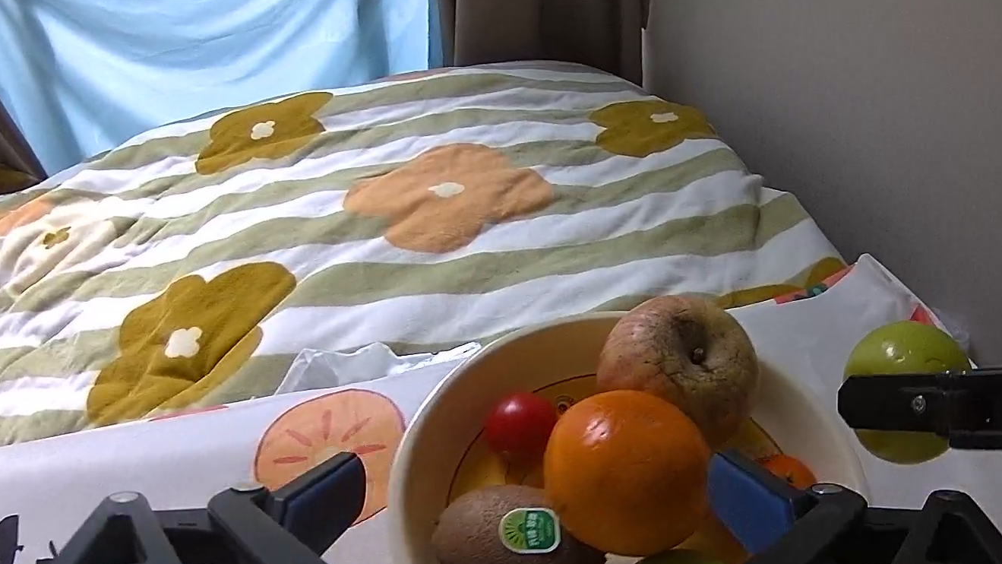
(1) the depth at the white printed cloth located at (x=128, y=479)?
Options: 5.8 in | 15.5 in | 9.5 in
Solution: 9.5 in
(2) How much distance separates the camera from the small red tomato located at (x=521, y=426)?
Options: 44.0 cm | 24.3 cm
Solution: 24.3 cm
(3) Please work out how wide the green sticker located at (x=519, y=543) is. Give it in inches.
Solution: 0.9 in
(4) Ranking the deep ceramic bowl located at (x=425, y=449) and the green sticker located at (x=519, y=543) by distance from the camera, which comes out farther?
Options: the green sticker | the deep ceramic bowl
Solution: the deep ceramic bowl
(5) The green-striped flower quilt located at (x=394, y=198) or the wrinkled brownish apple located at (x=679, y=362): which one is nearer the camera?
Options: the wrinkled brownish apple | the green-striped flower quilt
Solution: the wrinkled brownish apple
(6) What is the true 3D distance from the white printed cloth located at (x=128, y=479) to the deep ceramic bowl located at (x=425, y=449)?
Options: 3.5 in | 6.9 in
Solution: 6.9 in
